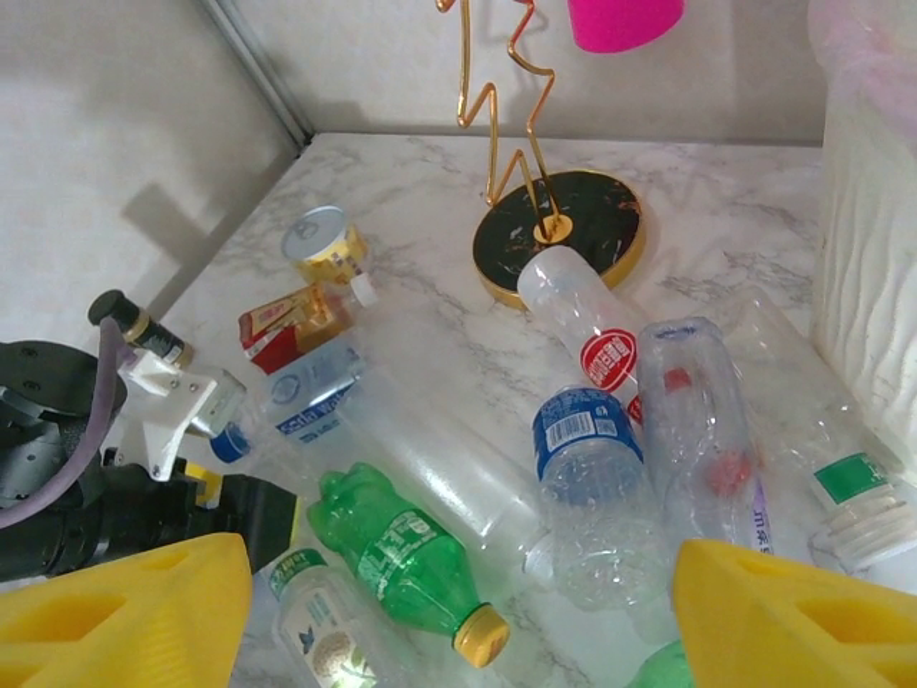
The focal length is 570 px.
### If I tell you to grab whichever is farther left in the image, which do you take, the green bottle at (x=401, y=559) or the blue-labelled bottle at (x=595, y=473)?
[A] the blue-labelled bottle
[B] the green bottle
B

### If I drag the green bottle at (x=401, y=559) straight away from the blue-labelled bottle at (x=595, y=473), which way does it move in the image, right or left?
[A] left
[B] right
A

